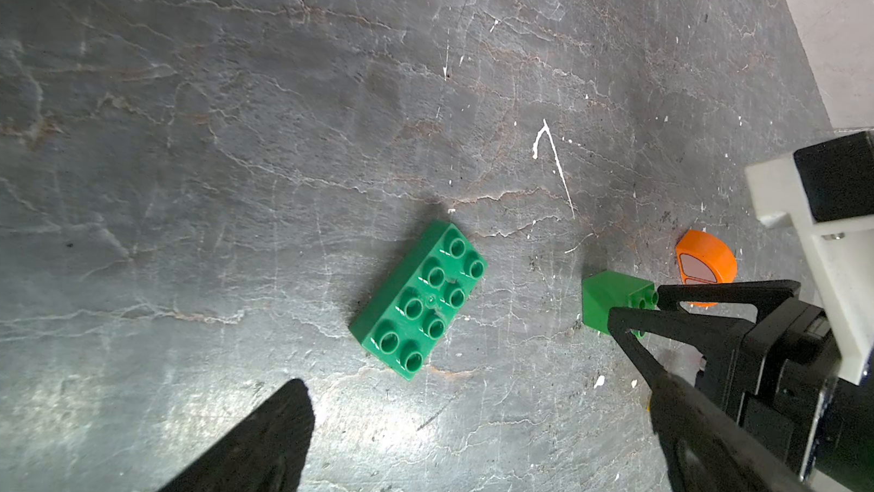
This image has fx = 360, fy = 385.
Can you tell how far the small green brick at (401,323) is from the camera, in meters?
0.162m
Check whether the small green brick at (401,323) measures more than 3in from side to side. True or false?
false
